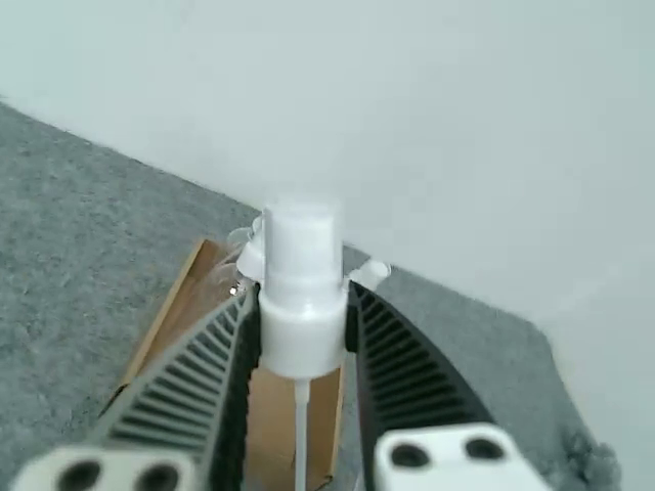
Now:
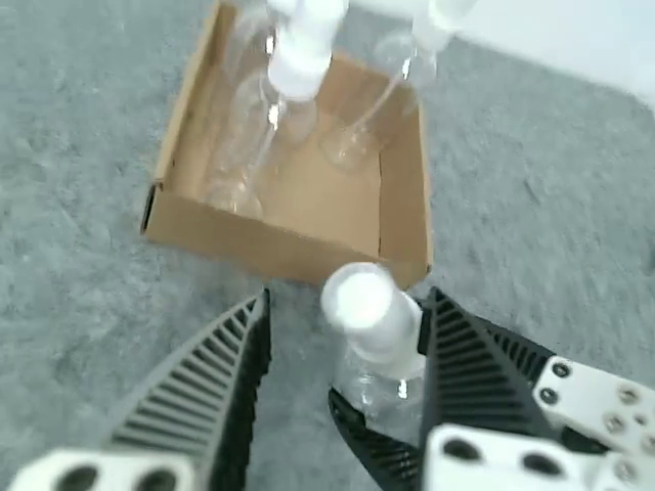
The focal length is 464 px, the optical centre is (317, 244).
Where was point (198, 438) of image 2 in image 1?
on the gripper
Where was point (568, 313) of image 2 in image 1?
out of view
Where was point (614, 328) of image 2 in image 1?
out of view
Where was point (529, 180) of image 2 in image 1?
hidden
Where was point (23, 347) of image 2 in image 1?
out of view
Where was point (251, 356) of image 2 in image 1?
on the gripper
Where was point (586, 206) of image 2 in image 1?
hidden
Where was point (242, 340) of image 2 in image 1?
on the gripper
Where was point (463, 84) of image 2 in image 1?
hidden
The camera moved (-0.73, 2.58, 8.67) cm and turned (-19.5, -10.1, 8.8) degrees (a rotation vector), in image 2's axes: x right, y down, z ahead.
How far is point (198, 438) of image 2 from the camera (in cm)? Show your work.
Same point in image 1: it moves with the camera, so can't triangulate
Estimated depth ~ 8.0 cm
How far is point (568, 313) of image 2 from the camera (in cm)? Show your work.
Same point in image 1: out of view, so can't triangulate
Estimated depth ~ 38.2 cm
